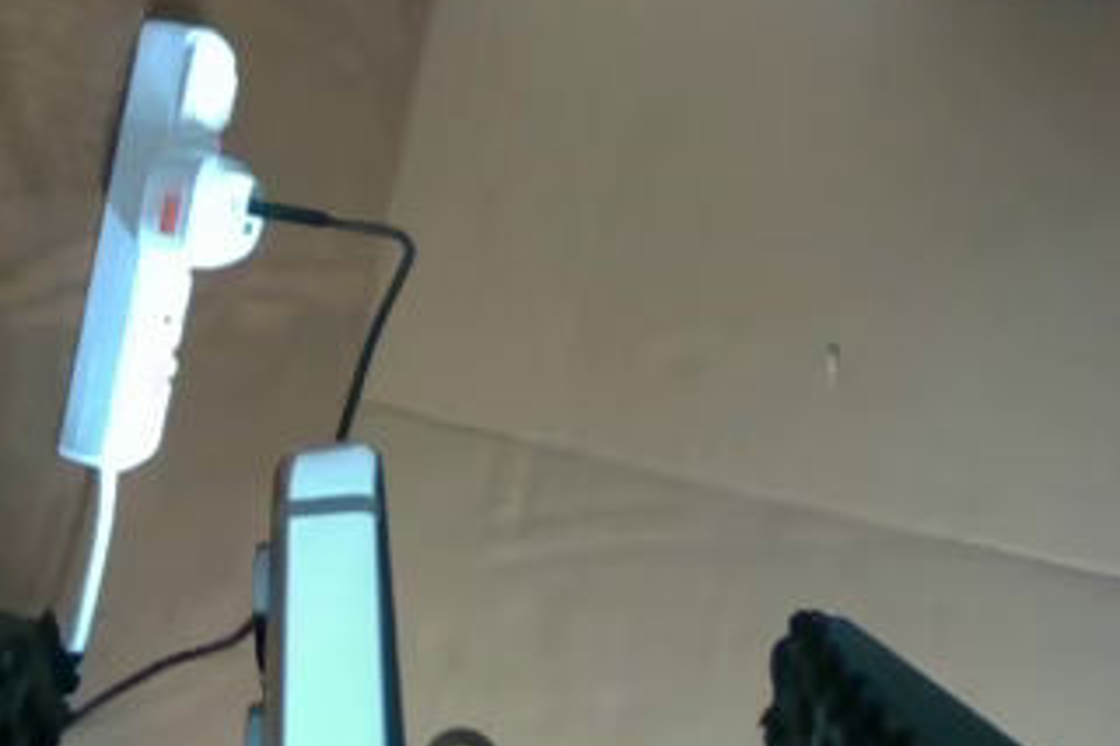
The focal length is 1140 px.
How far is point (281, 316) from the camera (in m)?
0.764
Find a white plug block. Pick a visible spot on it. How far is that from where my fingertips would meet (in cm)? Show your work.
Where the fingertips would meet: pixel (417, 676), depth ≈ 9.5 cm
White plug block: pixel (183, 225), depth ≈ 49.0 cm
Forward = object depth − fingertip depth = 49.0 − 9.5 = 39.5 cm
Right of the fingertips ≈ -10.4 cm
Down from the fingertips ≈ -5.4 cm
Straight-line distance = √(forward² + right² + down²) = √(39.5² + (-10.4)² + (-5.4)²) = 41.2 cm
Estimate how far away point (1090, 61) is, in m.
0.789
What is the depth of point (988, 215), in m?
0.802
